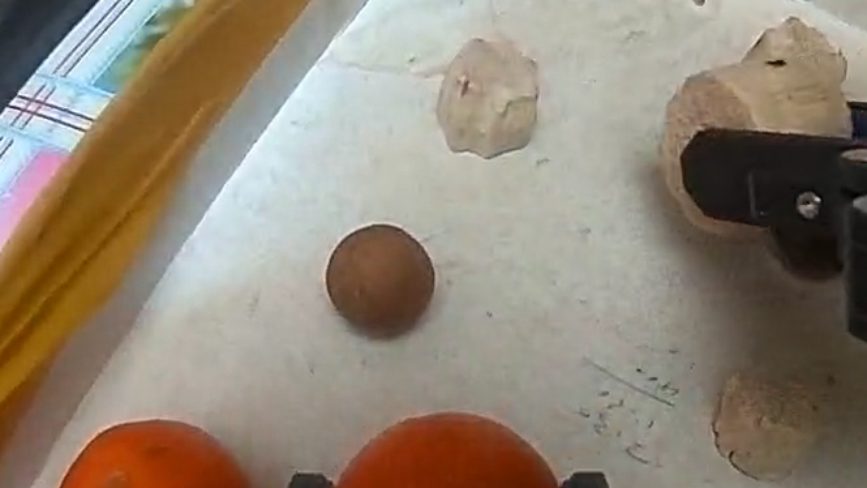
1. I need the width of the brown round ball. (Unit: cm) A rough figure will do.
2 cm
